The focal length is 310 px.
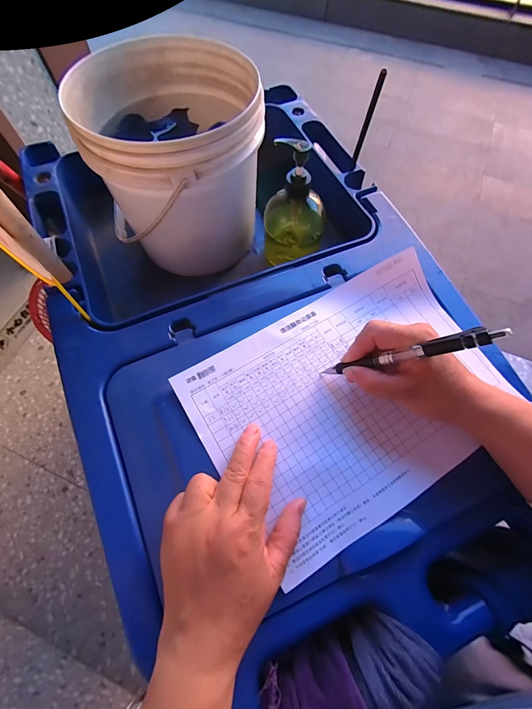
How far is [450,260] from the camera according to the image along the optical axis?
1.634m

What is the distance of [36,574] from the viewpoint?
1.031 metres

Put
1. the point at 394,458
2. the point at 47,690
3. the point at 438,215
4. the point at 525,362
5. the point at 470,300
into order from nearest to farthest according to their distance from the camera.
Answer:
the point at 394,458 < the point at 47,690 < the point at 525,362 < the point at 470,300 < the point at 438,215

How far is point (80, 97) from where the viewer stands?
34.5cm

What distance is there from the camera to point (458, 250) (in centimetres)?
162.3

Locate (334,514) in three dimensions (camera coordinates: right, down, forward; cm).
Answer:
(6.1, 14.1, 27.2)

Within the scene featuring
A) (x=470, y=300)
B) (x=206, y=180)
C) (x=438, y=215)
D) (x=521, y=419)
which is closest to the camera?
(x=521, y=419)

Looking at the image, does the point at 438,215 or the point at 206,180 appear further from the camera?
the point at 438,215

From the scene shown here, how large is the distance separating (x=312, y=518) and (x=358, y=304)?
0.223 meters

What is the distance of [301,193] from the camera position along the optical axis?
1.285ft

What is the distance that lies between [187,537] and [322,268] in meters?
0.311

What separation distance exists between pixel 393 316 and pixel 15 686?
126.0 cm

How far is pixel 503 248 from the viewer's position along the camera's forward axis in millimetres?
1701

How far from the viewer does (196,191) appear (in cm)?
32.6

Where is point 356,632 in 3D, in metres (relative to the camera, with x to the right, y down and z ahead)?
(0.079, 0.244, 0.271)

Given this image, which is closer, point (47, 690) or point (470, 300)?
point (47, 690)

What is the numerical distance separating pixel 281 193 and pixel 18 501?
134.9cm

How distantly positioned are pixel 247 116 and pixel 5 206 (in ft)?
0.790

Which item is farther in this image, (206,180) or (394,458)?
(206,180)

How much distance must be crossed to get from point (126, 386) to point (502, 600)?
1.307 ft

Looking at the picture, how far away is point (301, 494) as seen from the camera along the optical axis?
274 mm

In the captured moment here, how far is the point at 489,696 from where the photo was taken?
0.300 metres

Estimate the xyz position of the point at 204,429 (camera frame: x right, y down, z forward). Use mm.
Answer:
(-58, 71, 291)
